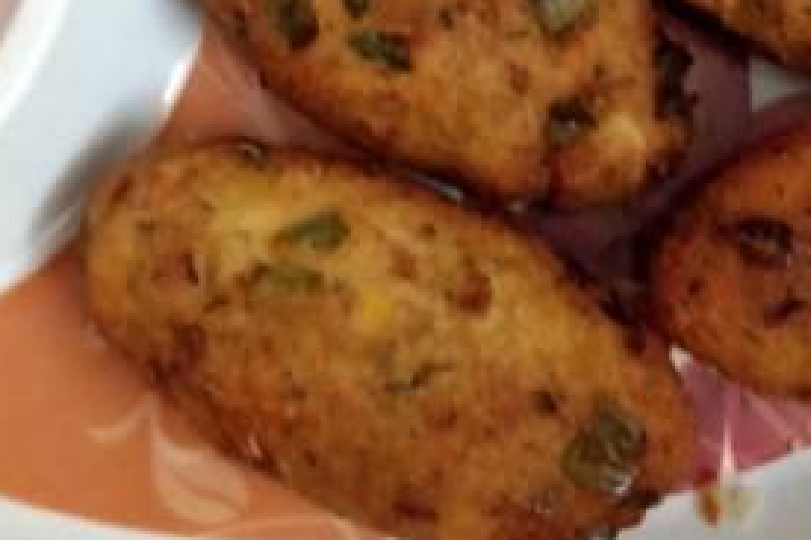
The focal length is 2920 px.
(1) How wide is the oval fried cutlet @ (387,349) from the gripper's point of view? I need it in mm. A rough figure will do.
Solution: about 38mm
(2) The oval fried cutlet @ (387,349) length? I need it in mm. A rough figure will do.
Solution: about 75mm
